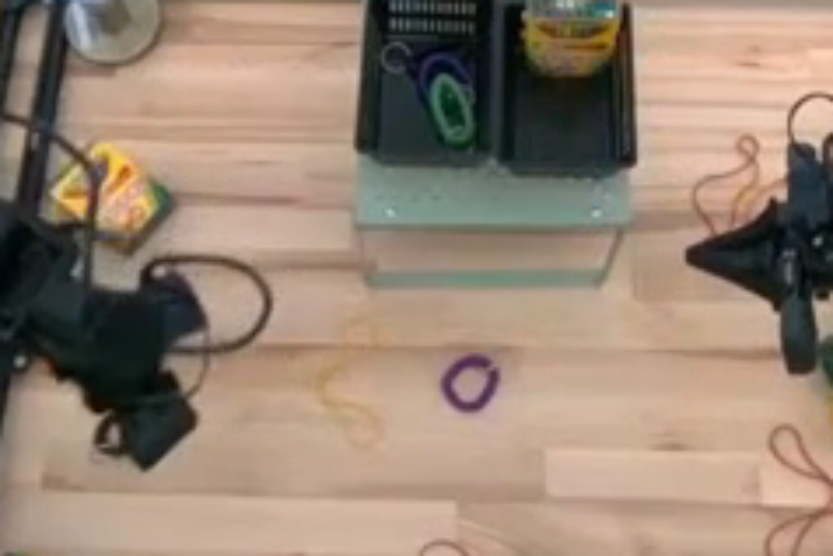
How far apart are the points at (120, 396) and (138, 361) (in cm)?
10.4
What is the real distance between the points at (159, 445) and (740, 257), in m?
0.447
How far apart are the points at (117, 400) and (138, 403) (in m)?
0.025
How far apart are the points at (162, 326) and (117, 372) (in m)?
0.099
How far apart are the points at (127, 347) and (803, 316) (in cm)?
46.0
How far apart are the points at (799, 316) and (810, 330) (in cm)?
1.2
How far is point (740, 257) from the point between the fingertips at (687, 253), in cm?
4.7
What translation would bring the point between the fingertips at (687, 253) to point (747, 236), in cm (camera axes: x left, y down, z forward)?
-4.1, -1.6, -2.2
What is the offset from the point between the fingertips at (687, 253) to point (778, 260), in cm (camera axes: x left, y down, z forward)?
-5.7, 0.0, -4.9
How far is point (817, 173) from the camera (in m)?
0.783
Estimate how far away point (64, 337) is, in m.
0.724
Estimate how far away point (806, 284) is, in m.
0.816
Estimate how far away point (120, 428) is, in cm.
80.2
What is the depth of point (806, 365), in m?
0.788
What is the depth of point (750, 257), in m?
0.837
